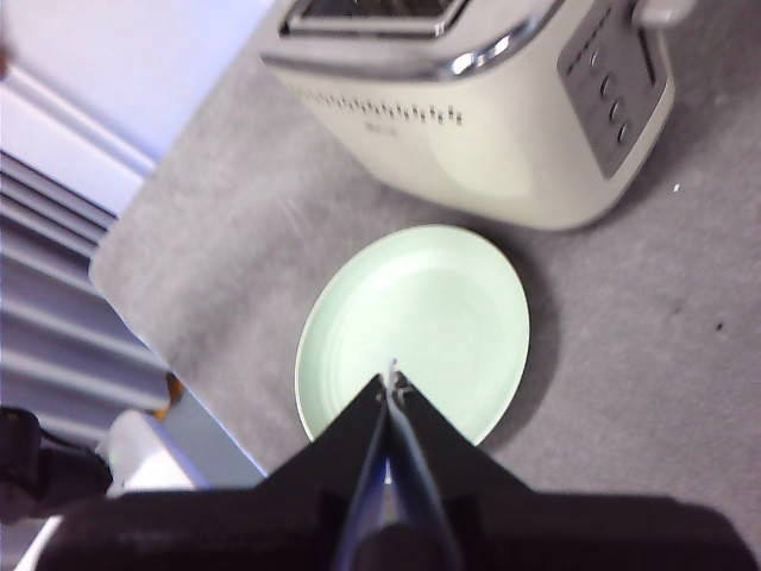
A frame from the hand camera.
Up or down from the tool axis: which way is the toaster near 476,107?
up
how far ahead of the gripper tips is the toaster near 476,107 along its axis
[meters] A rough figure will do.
about 0.20 meters
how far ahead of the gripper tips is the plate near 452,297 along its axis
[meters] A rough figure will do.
about 0.28 meters
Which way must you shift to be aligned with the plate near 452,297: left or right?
right
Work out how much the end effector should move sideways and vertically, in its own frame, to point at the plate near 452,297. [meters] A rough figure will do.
0.05 meters to the right; 0.09 meters down
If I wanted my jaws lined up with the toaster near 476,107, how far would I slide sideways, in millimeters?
45 millimeters to the right
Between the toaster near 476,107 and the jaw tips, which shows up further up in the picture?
the toaster near 476,107
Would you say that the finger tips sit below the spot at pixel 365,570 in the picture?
no
